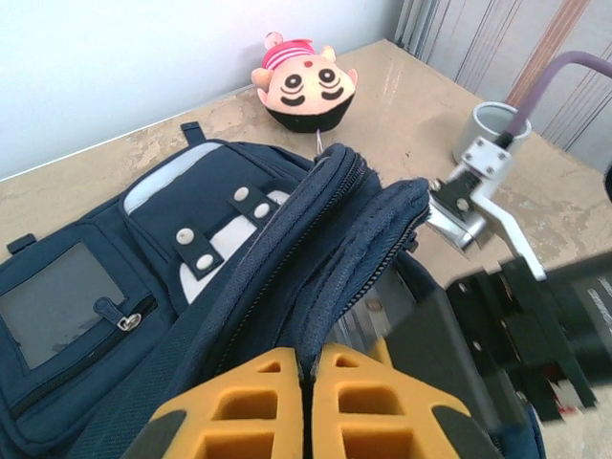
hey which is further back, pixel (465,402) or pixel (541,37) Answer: pixel (541,37)
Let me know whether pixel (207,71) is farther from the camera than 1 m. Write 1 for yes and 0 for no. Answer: 0
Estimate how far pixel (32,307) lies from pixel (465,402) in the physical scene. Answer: 0.314 m
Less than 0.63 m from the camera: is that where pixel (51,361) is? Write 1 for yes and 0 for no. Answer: 1
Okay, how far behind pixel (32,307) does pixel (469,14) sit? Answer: 0.359 m
